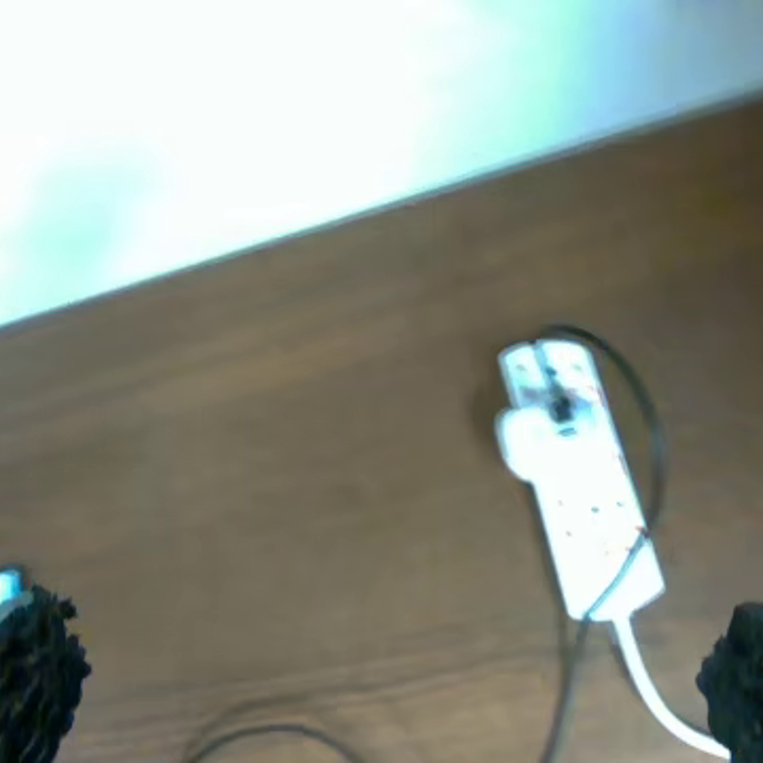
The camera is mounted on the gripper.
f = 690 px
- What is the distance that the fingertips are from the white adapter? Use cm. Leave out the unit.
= 40.4
